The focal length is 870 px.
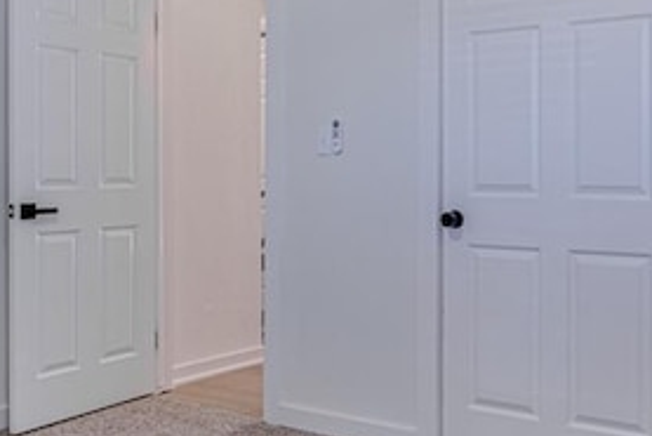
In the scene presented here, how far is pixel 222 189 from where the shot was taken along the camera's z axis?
15.0ft

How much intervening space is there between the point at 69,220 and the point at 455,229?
64.5 inches

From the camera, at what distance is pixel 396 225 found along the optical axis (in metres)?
3.24

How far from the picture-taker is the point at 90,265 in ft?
12.6

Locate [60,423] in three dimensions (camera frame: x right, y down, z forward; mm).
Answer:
(-1068, 831, 3714)

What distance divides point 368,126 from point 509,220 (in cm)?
68

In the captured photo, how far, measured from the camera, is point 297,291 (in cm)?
355

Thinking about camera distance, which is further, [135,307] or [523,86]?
[135,307]

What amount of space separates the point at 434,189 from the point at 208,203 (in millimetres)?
1682

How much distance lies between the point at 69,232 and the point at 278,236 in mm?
876

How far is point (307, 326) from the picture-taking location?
139 inches

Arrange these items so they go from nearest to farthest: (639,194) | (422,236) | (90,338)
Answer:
(639,194), (422,236), (90,338)

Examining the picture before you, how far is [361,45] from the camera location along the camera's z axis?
10.9 feet

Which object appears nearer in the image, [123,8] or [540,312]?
[540,312]

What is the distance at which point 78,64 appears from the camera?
375 centimetres

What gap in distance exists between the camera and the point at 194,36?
4.35m

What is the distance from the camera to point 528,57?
2.91 m

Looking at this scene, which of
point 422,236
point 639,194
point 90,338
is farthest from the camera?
point 90,338

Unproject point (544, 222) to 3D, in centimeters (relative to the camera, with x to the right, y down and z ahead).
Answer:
(74, 2, 289)

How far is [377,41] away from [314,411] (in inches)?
58.0

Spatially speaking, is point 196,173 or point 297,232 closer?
point 297,232

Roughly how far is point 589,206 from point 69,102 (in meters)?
2.17

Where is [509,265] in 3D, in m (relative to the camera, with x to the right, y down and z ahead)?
(0.64, 0.16, 2.99)
